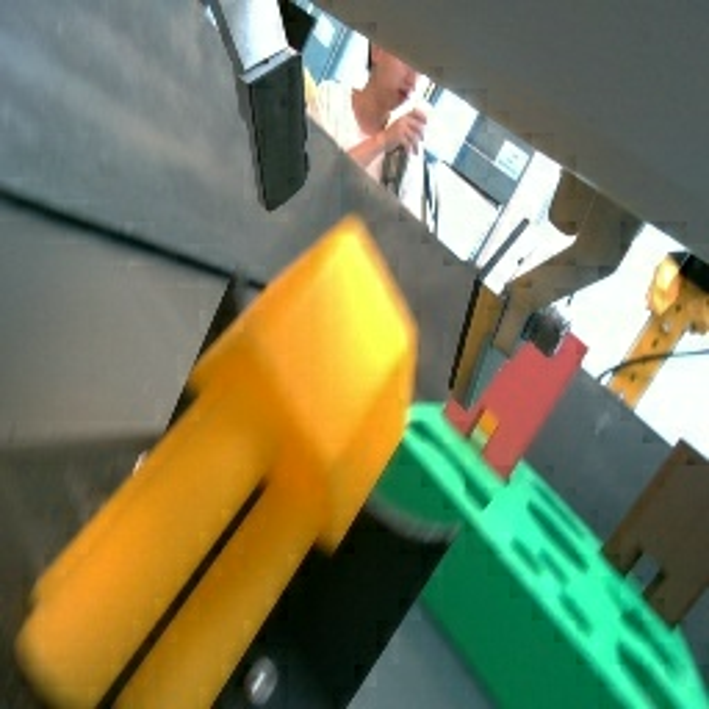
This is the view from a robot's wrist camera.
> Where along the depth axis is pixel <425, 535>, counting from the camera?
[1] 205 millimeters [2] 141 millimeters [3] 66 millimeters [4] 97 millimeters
2
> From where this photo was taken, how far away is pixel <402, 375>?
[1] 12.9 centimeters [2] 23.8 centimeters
1
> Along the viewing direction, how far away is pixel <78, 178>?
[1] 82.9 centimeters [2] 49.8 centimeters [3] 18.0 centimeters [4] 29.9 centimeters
4
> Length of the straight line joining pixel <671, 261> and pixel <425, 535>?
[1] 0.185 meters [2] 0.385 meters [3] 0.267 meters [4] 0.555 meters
4
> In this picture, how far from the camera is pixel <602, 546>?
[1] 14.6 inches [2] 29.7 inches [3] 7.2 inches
1
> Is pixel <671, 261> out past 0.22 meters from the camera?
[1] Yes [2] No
1
